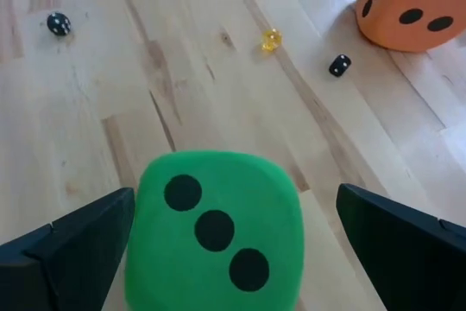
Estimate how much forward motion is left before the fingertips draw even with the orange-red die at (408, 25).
I'd say 174mm.

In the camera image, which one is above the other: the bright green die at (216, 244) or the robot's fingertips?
In the camera image, the robot's fingertips are above the bright green die at (216, 244).

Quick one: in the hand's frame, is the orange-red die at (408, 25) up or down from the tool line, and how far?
The TCP, moving up or down in the gripper's frame to center on the orange-red die at (408, 25), needs to go 75mm up.

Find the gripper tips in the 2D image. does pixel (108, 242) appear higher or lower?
Pixel (108, 242) is lower in the 2D image.

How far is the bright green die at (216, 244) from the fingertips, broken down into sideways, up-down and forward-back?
10mm left, 22mm down and 3mm forward in the gripper frame.

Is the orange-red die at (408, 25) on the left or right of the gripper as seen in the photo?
I'd say right.

